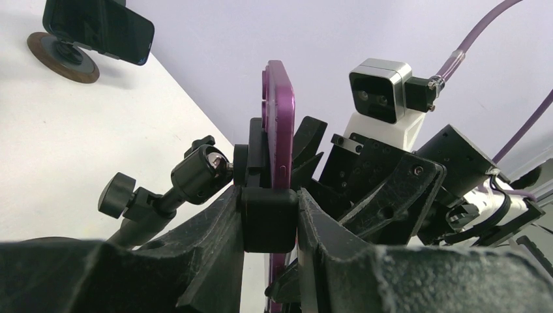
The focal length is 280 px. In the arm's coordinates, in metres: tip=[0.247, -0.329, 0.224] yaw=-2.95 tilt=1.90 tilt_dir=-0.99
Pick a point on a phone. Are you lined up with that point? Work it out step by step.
Phone: pixel (94, 24)
Spot straight below the gripper: below the image
Gap right in the image: about -0.246 m
Gap up in the image: about 0.291 m
Image right, in the arm's axes = (cos(yaw), sin(yaw)) = (cos(-2.95), sin(-2.95)) = (-0.982, -0.190)
Image up, in the arm's axes = (-sin(yaw), cos(yaw)) = (0.190, -0.982)
Move = gap right * image right + gap up * image up = -0.246 * (-0.982, -0.190) + 0.291 * (0.190, -0.982) = (0.297, -0.239) m
New position = tip + move = (0.247, -0.329) + (0.297, -0.239) = (0.544, -0.568) m
Distance to move = sqrt(0.297^2 + (-0.239)^2) = 0.381 m
Lined up (within 0.02 m)? 0.381 >= 0.02, so no
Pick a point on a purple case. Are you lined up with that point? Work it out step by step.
Purple case: pixel (277, 104)
Spot straight below the gripper: below the image
Gap right in the image: about -0.035 m
Gap up in the image: about -0.029 m, ignoring height (the point only appears above the landing spot because of the viewpoint)
Image right, in the arm's axes = (cos(yaw), sin(yaw)) = (cos(-2.95), sin(-2.95)) = (-0.982, -0.190)
Image up, in the arm's axes = (-sin(yaw), cos(yaw)) = (0.190, -0.982)
Move = gap right * image right + gap up * image up = -0.035 * (-0.982, -0.190) + (-0.029) * (0.190, -0.982) = (0.029, 0.035) m
New position = tip + move = (0.247, -0.329) + (0.029, 0.035) = (0.276, -0.294) m
Distance to move = sqrt(0.029^2 + 0.035^2) = 0.045 m
Lined up (within 0.02 m)? 0.045 >= 0.02, so no
